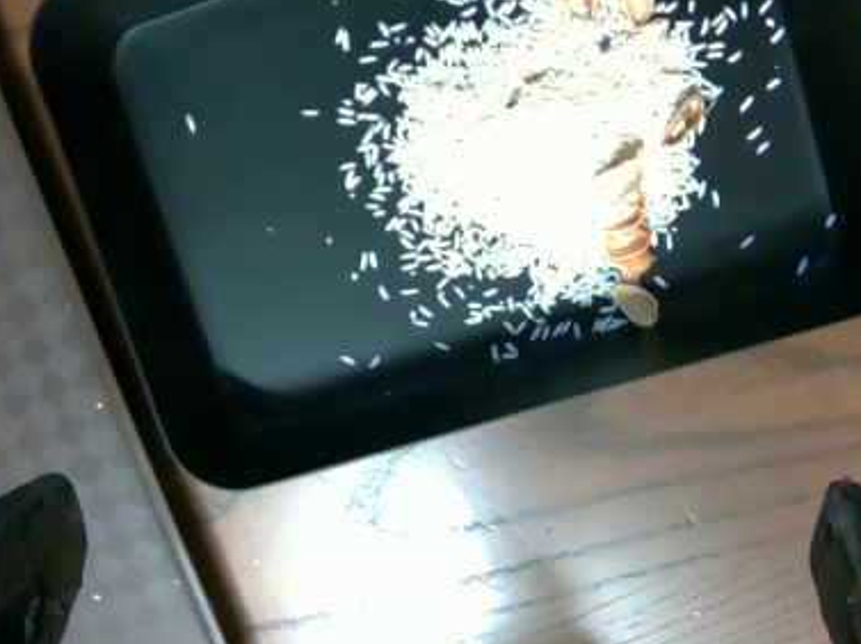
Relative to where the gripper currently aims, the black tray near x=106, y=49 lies 12.9 cm left and 3.2 cm up.
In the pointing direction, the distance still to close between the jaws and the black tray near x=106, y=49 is 22.0 cm.
